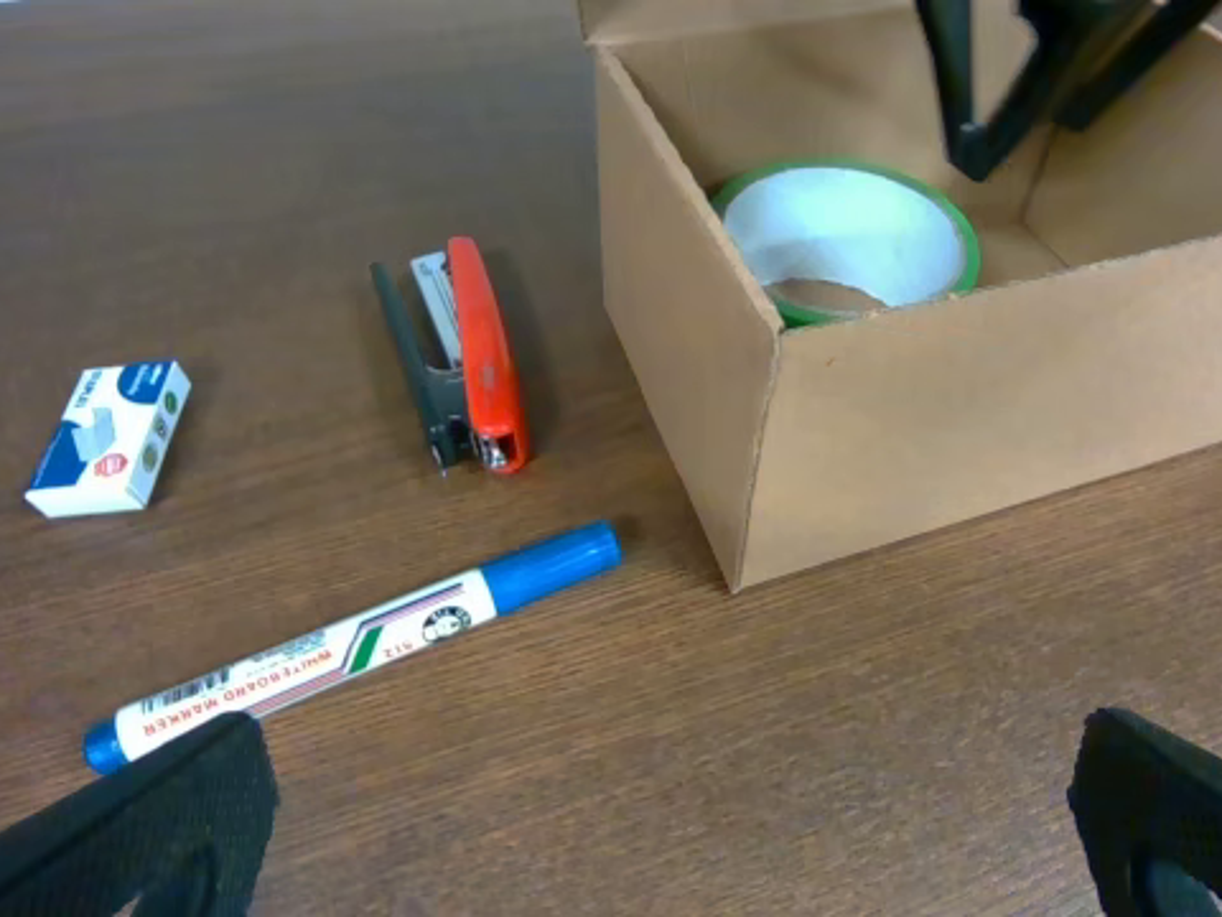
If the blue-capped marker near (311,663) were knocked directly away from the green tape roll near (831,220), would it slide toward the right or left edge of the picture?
left
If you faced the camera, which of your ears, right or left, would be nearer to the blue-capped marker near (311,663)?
right
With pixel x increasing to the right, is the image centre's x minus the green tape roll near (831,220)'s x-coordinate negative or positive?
negative
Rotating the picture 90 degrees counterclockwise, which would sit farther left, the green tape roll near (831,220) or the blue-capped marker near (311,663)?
the green tape roll
